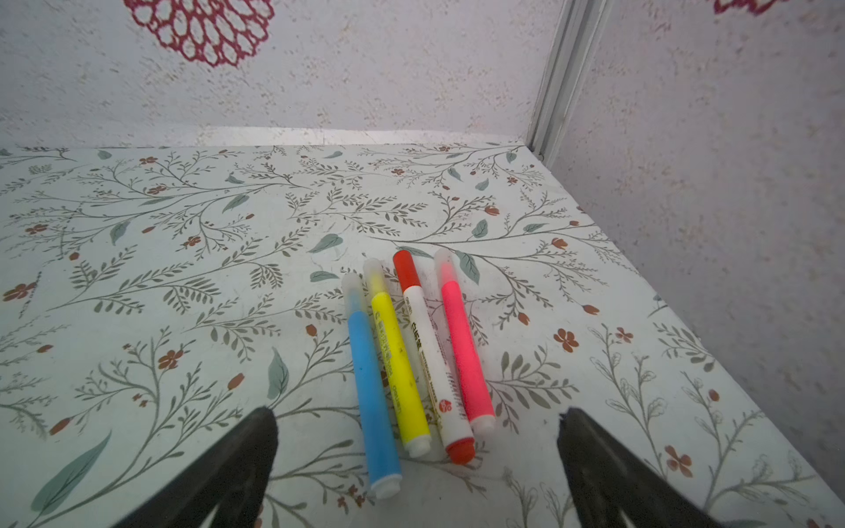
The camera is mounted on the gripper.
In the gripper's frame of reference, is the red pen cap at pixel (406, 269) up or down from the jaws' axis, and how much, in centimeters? down: 2.5
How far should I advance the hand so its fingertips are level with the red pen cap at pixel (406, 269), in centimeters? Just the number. 14.1
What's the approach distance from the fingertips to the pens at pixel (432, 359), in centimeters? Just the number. 7.2
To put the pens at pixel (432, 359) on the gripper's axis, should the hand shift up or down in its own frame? down
